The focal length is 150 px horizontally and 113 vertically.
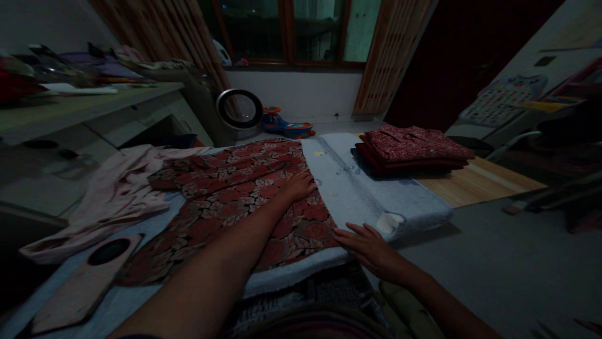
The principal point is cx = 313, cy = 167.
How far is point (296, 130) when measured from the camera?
1.859 metres

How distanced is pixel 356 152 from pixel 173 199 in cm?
64.4

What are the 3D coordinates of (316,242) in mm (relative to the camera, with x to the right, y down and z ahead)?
(6, 223, 327)

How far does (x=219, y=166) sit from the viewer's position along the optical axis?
562mm

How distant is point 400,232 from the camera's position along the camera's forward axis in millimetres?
386

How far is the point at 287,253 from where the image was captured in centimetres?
31.0

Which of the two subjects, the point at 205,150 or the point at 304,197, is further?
the point at 205,150

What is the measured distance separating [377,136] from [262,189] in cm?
45.0

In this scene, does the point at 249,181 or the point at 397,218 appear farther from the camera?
the point at 249,181

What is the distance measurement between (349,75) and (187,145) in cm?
219.9

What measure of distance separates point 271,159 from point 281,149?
0.315ft

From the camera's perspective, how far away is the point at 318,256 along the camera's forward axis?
30.9 cm

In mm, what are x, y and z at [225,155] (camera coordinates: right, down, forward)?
(-380, -70, 633)

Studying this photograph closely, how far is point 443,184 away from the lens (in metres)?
0.489

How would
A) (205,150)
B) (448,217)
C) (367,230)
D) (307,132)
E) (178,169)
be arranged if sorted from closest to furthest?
(367,230) → (448,217) → (178,169) → (205,150) → (307,132)

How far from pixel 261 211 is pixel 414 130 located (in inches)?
24.67

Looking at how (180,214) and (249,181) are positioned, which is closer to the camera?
(180,214)

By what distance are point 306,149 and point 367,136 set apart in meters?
0.311

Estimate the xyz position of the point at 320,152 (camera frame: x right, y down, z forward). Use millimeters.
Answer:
(31, -90, 688)

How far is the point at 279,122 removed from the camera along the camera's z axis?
1875 mm

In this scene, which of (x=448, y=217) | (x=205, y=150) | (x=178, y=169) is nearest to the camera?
(x=448, y=217)

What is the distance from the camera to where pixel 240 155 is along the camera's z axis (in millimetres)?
647

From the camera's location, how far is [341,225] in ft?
1.222
